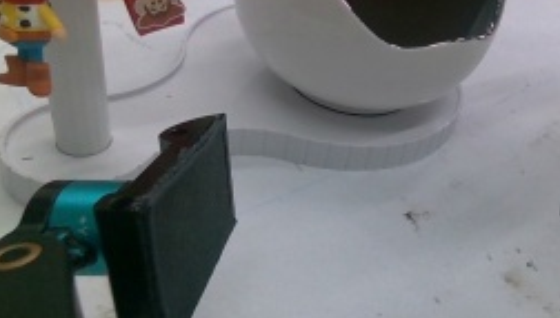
sensor-to-spot at (407, 227) distance ... 21.2 centimeters
farther-by the spot at (456, 114) vs the spot at (274, 216) ... 6.1 centimeters
distance between the spot at (274, 216) and the spot at (407, 227) ... 6.0 centimeters
depth margin the spot at (27, 98) over the spot at (430, 245) ... 4.4 centimeters
